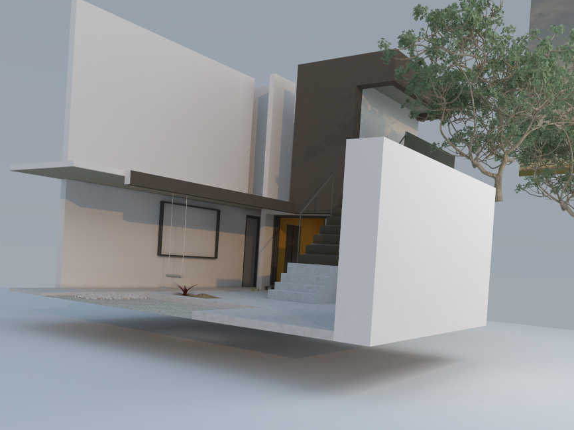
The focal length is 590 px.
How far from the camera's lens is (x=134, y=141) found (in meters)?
13.3

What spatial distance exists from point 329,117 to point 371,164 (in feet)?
26.5

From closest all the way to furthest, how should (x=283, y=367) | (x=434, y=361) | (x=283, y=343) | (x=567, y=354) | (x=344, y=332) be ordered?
1. (x=344, y=332)
2. (x=283, y=367)
3. (x=434, y=361)
4. (x=283, y=343)
5. (x=567, y=354)

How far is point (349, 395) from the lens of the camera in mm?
6715

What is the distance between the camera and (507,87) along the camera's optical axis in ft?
38.8

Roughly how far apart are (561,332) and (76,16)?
14.2m

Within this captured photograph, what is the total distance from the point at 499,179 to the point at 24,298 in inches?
503

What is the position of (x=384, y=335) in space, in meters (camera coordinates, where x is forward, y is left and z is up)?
(6.72, -1.14, -1.41)

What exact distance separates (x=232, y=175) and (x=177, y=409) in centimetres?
1069

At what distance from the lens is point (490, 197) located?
976cm

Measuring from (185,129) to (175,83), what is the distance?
1.07 m

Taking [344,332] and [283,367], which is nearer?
[344,332]

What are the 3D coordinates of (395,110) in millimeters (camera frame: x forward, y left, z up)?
(15875, -2898, 2782)

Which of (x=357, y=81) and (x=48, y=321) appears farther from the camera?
(x=357, y=81)

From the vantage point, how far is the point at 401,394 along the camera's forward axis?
273 inches

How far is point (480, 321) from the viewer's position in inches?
376

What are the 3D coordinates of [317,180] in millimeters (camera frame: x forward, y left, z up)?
(14559, -747, 842)

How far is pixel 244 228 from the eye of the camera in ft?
53.7

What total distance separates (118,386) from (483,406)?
4202mm

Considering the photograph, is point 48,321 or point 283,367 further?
point 48,321

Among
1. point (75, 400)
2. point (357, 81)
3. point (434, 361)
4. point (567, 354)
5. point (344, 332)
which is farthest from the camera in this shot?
point (357, 81)

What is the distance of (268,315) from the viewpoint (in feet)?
26.6

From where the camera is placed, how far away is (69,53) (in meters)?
12.2
